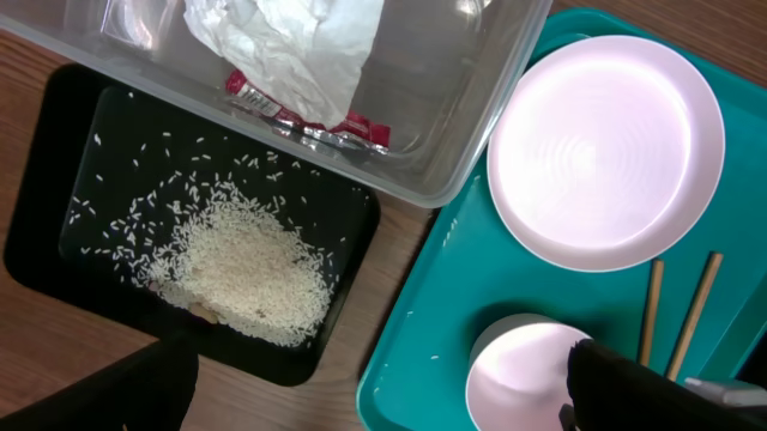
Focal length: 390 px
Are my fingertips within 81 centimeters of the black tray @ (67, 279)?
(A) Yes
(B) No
(A)
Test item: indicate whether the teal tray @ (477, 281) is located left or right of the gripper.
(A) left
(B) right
(B)
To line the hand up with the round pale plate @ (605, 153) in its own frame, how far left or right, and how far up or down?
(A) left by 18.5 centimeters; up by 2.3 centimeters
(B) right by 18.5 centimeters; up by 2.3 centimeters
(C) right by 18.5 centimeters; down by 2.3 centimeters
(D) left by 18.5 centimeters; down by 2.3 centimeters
(C)
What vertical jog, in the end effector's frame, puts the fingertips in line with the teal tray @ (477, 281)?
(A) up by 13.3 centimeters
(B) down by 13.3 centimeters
(B)
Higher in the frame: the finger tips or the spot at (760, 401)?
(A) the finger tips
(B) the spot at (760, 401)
(A)
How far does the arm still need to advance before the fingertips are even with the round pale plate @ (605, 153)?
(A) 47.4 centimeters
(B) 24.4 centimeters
(B)
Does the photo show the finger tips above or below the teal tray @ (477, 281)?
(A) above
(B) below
(B)
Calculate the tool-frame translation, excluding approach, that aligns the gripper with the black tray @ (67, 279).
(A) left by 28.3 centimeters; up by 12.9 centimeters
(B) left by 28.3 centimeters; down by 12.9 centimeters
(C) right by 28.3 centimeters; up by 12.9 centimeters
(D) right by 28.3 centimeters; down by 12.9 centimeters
(B)
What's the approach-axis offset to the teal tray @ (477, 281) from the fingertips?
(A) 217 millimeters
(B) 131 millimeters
(A)
